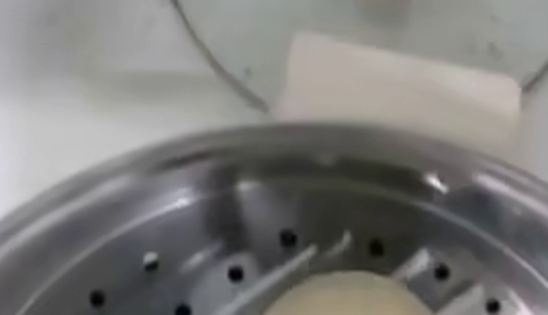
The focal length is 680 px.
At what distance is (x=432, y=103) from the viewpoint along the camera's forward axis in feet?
0.729

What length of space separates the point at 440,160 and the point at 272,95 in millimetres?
230

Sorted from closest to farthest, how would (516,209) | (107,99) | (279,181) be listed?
(516,209) < (279,181) < (107,99)

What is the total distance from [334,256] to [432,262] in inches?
1.55

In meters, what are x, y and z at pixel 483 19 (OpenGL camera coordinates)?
(0.131, 0.085, -0.425)

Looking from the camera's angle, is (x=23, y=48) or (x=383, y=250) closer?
(x=383, y=250)

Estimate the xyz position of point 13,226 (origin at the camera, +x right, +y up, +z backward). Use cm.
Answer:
(-7.4, -2.0, -19.8)

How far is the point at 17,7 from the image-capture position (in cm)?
44.1

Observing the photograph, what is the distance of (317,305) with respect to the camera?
8.93 inches

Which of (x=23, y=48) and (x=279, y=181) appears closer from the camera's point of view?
(x=279, y=181)

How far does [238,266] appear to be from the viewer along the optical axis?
0.878 ft

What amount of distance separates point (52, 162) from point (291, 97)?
24.3cm

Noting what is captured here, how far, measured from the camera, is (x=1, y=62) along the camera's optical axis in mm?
434

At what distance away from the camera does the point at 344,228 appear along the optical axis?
268 millimetres

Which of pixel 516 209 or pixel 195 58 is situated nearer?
pixel 516 209

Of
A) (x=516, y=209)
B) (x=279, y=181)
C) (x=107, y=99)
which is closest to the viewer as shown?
(x=516, y=209)

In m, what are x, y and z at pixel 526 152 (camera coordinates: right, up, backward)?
(0.157, 0.003, -0.413)

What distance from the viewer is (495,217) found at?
229 mm

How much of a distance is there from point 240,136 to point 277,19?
0.242 m

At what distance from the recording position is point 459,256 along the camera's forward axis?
26.4 cm

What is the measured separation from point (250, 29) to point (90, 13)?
0.100 meters

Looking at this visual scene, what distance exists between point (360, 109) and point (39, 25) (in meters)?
0.284

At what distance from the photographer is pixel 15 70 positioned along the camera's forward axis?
433mm
